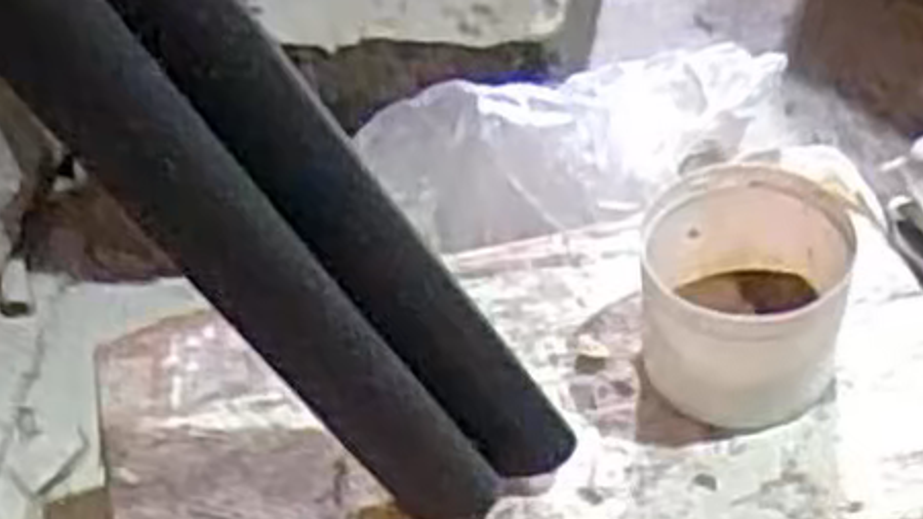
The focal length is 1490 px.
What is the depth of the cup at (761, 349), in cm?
46.8
